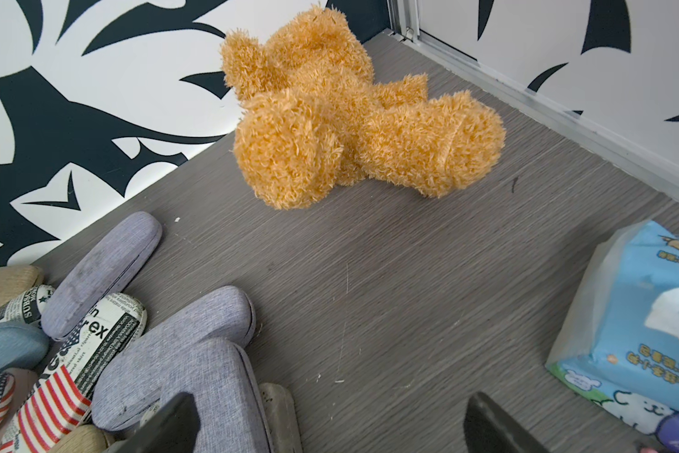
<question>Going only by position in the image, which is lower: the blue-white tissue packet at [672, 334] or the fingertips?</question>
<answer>In the image, the fingertips appear lower than the blue-white tissue packet at [672, 334].</answer>
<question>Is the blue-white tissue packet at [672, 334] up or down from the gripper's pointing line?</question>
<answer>It's down in the gripper's frame.</answer>
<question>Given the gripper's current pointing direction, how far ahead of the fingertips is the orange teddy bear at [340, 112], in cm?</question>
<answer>Around 23.1cm forward.</answer>
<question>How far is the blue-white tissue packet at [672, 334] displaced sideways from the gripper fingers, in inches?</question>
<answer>Looks like 6.5in to the right.</answer>
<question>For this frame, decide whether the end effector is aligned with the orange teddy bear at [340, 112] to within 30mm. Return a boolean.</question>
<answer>false</answer>
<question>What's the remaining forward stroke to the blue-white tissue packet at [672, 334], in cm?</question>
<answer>5.3cm.</answer>
